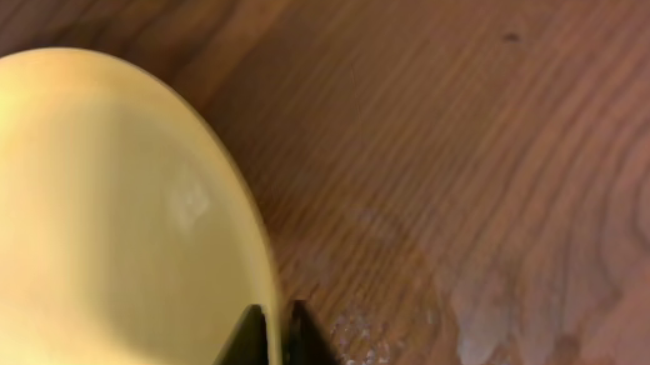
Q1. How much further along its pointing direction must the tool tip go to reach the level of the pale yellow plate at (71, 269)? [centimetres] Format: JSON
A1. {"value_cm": 4.3}

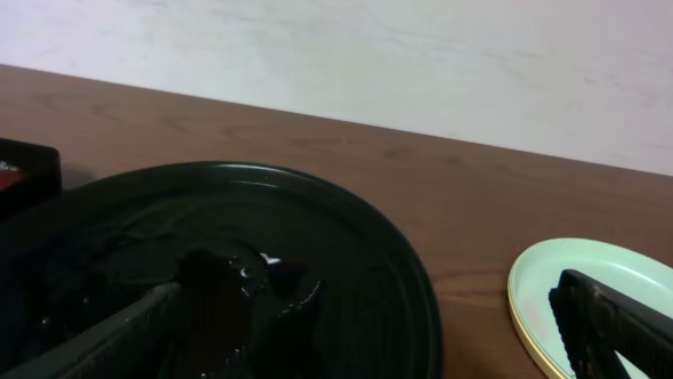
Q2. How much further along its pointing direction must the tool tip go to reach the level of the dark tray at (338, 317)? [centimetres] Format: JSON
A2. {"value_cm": 14.1}

